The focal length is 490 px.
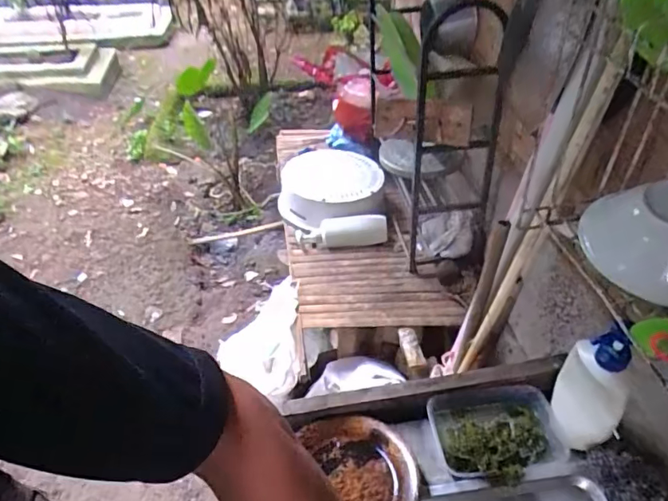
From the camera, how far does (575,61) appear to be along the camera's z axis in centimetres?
64.5

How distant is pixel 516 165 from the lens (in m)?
1.093

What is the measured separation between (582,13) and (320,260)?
836 millimetres

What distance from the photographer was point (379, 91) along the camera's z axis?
152.9cm

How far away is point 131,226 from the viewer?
267.2 cm

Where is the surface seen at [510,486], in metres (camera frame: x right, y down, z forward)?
(0.231, 0.308, 0.642)

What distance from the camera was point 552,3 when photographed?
2.192 feet

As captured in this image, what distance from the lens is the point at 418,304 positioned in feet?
3.942

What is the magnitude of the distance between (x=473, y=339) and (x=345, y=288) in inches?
16.54

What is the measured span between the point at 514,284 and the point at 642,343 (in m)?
0.355

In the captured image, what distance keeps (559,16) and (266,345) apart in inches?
34.06

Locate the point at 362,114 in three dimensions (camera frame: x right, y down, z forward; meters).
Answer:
(0.096, -0.463, 1.671)

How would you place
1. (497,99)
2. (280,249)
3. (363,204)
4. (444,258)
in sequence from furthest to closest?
(280,249) > (363,204) > (444,258) > (497,99)

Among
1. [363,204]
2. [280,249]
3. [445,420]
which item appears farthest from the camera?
[280,249]

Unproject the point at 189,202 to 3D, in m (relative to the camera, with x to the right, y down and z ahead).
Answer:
(-0.825, -0.275, 2.800)

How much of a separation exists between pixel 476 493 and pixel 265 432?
44.4cm

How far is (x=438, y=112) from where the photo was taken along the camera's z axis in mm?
1026

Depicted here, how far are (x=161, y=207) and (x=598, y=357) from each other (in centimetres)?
257.3

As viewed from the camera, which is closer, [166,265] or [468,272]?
[468,272]

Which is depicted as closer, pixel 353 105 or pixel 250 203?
pixel 353 105

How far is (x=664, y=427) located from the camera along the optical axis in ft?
1.999

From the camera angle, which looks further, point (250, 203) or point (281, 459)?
point (250, 203)

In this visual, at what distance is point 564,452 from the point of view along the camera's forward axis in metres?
0.666
